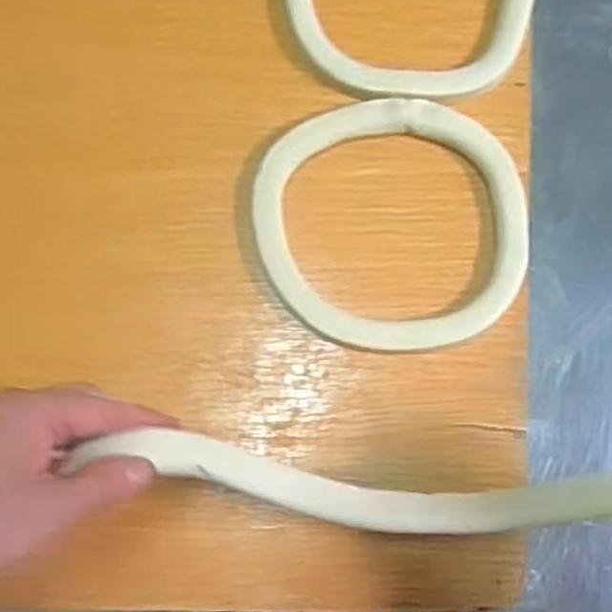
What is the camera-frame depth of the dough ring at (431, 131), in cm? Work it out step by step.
Edge pixels: (249, 228), (529, 228)
Actual size across the view ≈ 18.5 cm
Apparent size = 529 - 249 = 280 px
Focal length ≈ 760 px
Depth = focal length * actual size / apparent size = 760 * 18.5 / 280 = 50.2 cm
